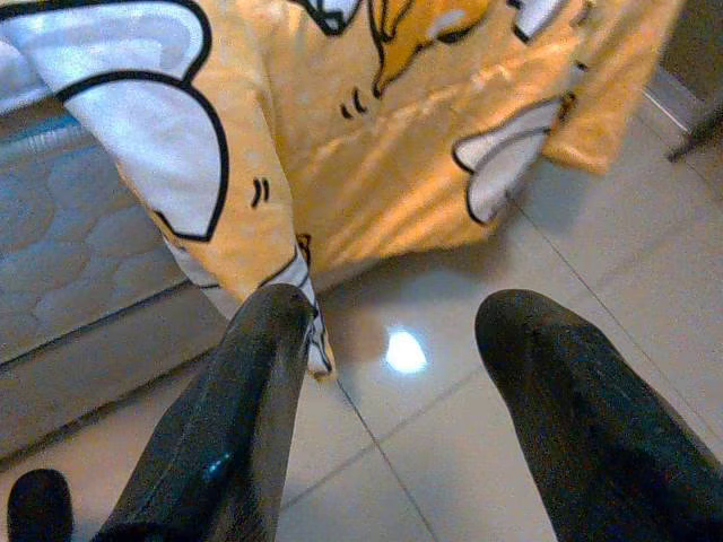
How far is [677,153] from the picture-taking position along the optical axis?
3.598 ft

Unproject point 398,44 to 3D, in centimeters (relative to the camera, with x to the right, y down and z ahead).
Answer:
(3.0, -17.4, 35.9)

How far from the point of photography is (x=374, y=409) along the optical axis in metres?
0.720

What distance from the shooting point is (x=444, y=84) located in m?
0.419

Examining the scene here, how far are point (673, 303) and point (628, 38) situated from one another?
582 mm

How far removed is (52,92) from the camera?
254 mm

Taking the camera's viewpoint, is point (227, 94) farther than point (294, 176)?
No

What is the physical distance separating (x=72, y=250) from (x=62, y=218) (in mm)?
37

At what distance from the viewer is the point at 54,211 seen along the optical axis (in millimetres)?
310

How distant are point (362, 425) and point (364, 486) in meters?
0.086

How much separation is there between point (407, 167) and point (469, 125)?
7.7 centimetres

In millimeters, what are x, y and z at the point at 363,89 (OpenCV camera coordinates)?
(2, -143, 371)

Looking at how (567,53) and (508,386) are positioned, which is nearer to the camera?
(508,386)

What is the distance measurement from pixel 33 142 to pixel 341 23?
0.212m

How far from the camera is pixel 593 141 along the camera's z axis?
67.6 cm

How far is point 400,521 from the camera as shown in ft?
2.177

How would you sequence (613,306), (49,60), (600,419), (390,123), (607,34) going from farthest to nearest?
1. (613,306)
2. (607,34)
3. (390,123)
4. (49,60)
5. (600,419)

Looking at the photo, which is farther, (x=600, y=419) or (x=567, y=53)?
(x=567, y=53)

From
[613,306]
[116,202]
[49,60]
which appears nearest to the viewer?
[49,60]

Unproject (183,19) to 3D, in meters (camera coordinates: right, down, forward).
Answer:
(-0.097, -0.134, 0.248)

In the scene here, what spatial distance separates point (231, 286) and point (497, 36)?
12.54 inches

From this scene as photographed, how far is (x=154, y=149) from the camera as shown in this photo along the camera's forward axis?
0.275 m

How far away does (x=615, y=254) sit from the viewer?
3.084ft
